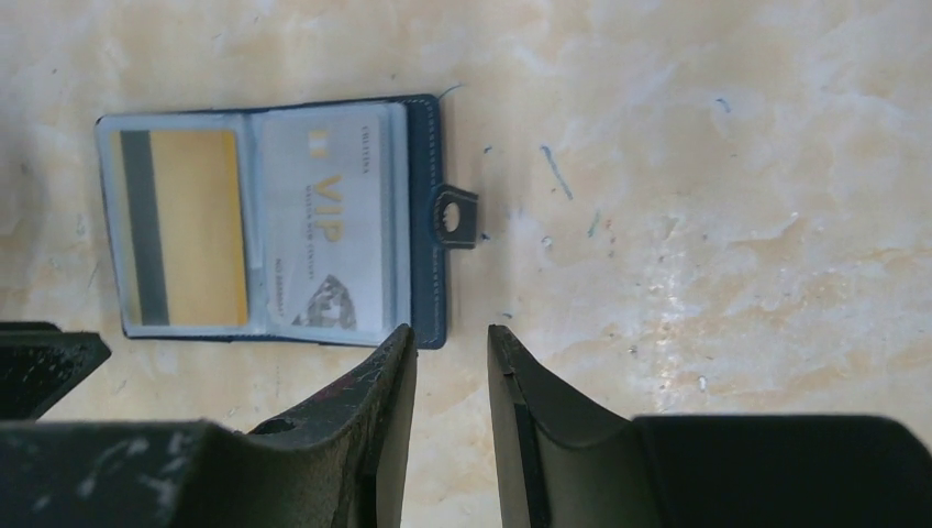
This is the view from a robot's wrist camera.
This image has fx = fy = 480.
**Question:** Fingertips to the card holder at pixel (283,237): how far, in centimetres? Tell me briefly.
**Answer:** About 9.4 centimeters straight-line.

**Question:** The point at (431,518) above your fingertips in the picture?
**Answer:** No.

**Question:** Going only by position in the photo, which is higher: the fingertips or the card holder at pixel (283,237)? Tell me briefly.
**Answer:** The card holder at pixel (283,237) is higher in the photo.

